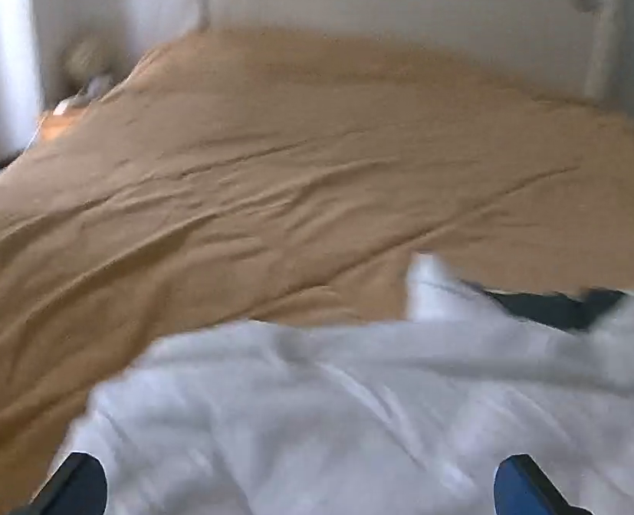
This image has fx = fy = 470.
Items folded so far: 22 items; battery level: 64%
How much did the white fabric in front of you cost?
I can't tell what the white fabric cost just from looking at it.
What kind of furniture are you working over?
I'm working over what looks like a bed.
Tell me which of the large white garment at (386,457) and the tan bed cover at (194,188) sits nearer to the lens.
the large white garment
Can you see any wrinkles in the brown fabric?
Yes, the brown fabric has several wrinkles running across it.
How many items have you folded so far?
I have folded 22 items so far.
